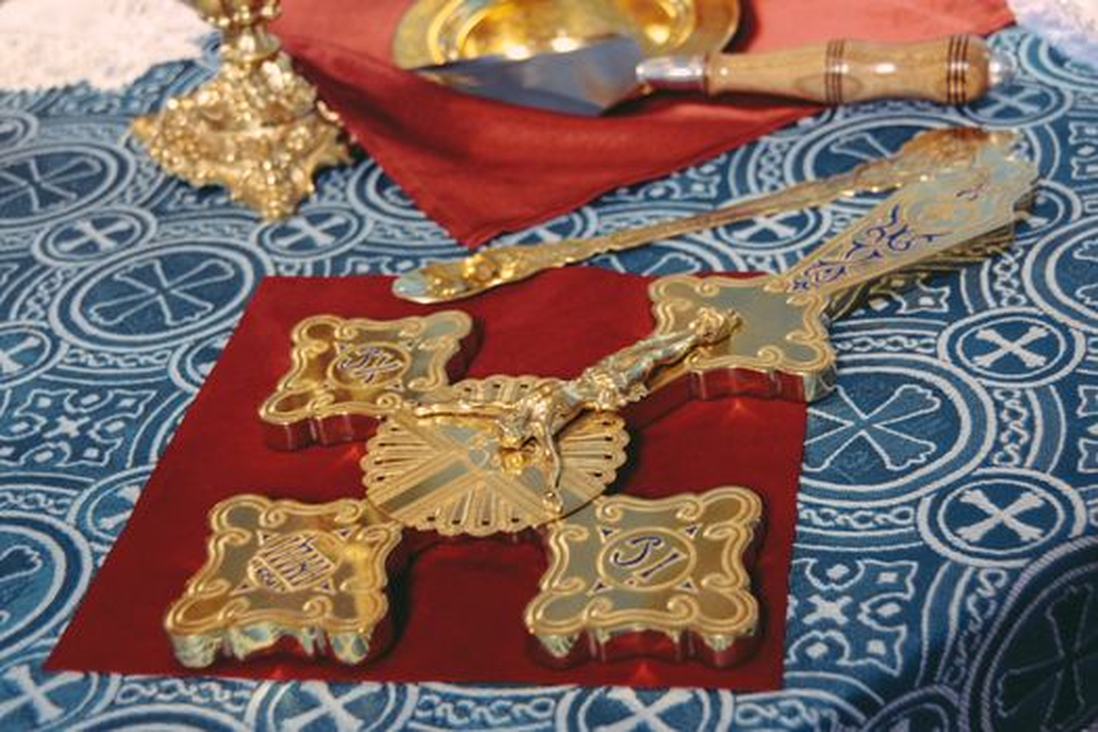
- Roughly how long would you say the brass ornament at pixel (x=486, y=469) is? Roughly is fine.
- Roughly 7 centimeters.
- Find which of the wooden handle at pixel (x=860, y=72) and the brass ornament at pixel (x=486, y=469) lies farther from the camera.
- The wooden handle is further.
- Along its longest axis, how long is the red velvet cloth at pixel (x=442, y=576)? Roughly is fine.
- My estimate is 19 centimeters.
- Give the true size of the wooden handle at pixel (x=860, y=72) along its longest axis. Roughly is fine.
- I'd guess 10 centimeters.
- If you measured straight from the wooden handle at pixel (x=860, y=72) to the brass ornament at pixel (x=486, y=469) with a ruler, what would you get? Roughly is fine.
- Roughly 26 centimeters in a straight line.
- How far from the camera would you say the red velvet cloth at pixel (x=442, y=576) is? Roughly is fine.
- 75 centimeters, roughly.
